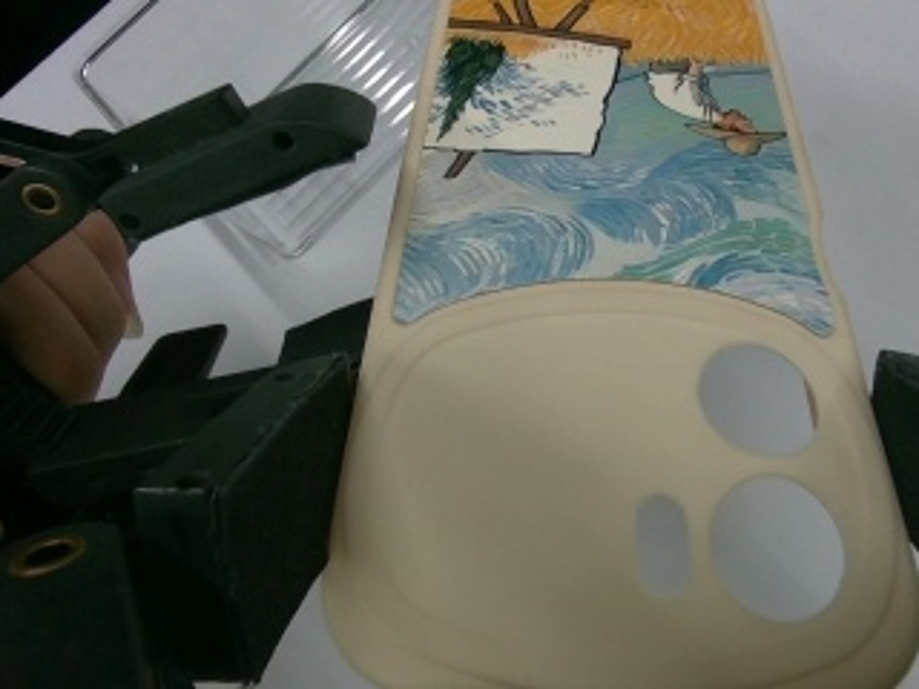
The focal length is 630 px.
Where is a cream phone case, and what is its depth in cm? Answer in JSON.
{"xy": [618, 526], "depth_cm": 7.7}
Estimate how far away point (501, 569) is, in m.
0.076
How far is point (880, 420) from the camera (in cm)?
8.6
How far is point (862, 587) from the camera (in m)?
0.076
